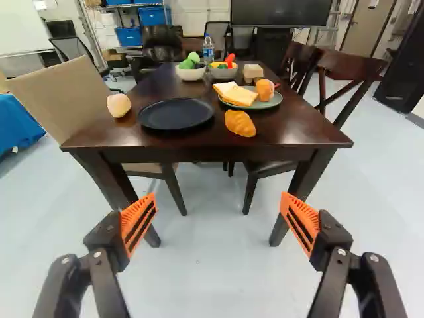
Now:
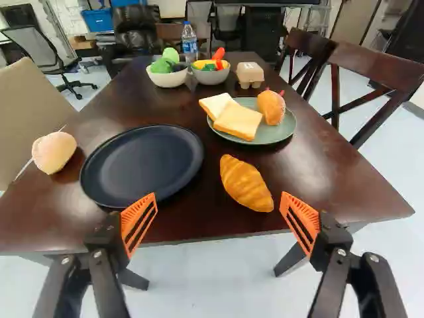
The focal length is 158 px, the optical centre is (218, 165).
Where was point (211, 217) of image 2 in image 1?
[217, 138]
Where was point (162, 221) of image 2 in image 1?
[187, 138]
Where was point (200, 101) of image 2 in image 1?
[214, 85]
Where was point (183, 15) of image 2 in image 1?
[202, 35]
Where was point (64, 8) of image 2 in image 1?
[101, 25]
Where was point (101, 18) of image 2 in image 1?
[131, 35]
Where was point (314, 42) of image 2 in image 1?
[304, 49]
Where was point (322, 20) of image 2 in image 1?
[329, 40]
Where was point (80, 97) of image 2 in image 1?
hidden
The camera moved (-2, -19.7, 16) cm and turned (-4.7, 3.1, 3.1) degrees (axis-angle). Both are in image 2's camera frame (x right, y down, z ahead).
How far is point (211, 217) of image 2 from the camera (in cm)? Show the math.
Same point in image 1: (217, 138)
Lens distortion: small
With the camera's turn undone = (217, 138) rotated by (4.7, -3.1, -3.1) degrees = (207, 125)
Disparity in y = 125 - 217 = -92 px
Pixels from centre = 125 - 165 = -40 px
Depth = (focal length * move down - pixels from centre * move ahead) / disparity = (158 * (-19.7) - (-40) * 16) / (-92) = (-3112.6 - (-640)) / (-92) = -2472.6 / (-92) = 26.9 cm
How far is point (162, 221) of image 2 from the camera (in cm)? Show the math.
Same point in image 1: (187, 138)
Lens distortion: small
With the camera's turn undone = (187, 138) rotated by (4.7, -3.1, -3.1) degrees = (176, 126)
Disparity in y = 126 - 221 = -95 px
Pixels from centre = 126 - 165 = -39 px
Depth = (focal length * move down - pixels from centre * move ahead) / disparity = (158 * (-19.7) - (-39) * 16) / (-95) = (-3112.6 - (-624)) / (-95) = -2488.6 / (-95) = 26.2 cm
